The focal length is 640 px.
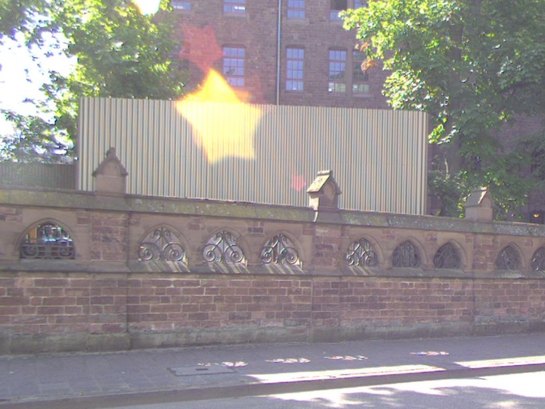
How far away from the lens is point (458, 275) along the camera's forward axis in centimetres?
1202

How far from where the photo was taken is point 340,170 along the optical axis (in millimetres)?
13655

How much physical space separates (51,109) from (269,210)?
674 inches

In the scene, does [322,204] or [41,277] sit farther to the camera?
[322,204]

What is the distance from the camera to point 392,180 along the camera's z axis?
44.7ft

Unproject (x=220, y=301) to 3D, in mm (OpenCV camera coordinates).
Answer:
(-810, 1491, 10221)

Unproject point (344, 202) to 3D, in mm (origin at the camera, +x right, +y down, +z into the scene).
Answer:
(1547, -33, 13646)

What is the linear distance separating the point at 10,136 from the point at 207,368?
1264cm

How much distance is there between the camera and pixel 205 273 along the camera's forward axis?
400 inches

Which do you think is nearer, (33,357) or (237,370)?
(237,370)

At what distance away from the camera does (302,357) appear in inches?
355

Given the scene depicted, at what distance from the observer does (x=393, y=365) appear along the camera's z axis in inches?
336

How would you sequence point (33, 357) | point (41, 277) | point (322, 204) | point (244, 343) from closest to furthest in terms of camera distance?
point (33, 357), point (41, 277), point (244, 343), point (322, 204)

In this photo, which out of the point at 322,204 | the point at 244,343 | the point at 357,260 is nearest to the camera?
the point at 244,343

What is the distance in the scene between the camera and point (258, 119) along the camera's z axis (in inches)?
546

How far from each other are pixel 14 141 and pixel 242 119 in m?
8.06

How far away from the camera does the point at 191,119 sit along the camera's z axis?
13.9 meters

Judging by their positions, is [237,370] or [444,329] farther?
[444,329]

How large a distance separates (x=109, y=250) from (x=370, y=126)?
21.4ft

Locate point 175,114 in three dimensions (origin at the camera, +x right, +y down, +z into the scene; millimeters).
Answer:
(-1999, -1802, 14005)

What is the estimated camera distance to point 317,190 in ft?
35.6

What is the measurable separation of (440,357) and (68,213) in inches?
228

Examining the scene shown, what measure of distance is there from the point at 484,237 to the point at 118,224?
6.89 metres
